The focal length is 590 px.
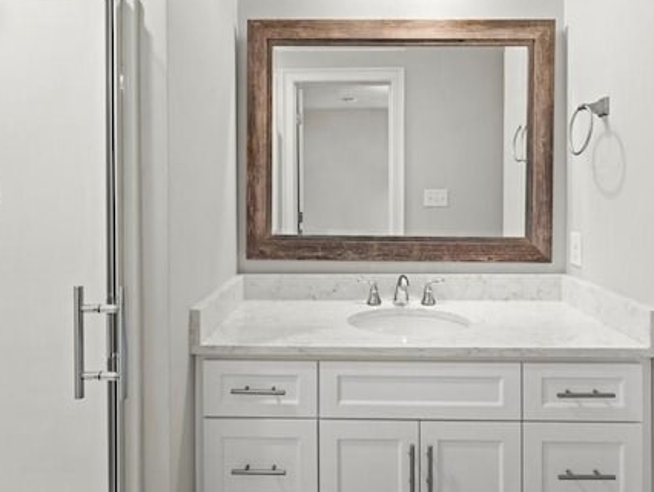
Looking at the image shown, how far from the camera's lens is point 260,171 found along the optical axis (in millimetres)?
2207

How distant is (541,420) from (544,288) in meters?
0.70

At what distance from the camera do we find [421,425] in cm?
163

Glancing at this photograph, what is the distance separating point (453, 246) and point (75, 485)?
1.44m

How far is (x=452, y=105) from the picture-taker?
86.3 inches

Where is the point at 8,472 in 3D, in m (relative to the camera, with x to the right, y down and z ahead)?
(-0.67, 0.48, 1.29)

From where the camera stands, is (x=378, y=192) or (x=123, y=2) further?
(x=378, y=192)

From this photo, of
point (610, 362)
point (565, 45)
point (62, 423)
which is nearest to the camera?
point (62, 423)

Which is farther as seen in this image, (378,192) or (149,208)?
(378,192)

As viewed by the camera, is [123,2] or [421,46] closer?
[123,2]

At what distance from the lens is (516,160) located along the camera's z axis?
2.20 m

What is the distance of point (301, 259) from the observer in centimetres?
225

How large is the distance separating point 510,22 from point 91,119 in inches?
61.0

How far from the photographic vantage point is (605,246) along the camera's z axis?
6.16ft

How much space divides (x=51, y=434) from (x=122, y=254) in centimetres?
42

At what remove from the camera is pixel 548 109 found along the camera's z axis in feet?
7.08

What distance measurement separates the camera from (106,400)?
4.56ft

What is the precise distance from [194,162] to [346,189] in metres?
0.73

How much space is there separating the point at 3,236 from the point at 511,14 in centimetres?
183

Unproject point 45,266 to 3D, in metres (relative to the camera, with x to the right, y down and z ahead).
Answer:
(-0.61, 0.04, 1.30)

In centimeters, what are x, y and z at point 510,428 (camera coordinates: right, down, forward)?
(49, 49, 162)

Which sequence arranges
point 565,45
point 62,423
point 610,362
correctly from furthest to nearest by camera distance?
1. point 565,45
2. point 610,362
3. point 62,423

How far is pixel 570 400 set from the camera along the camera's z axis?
5.28 feet
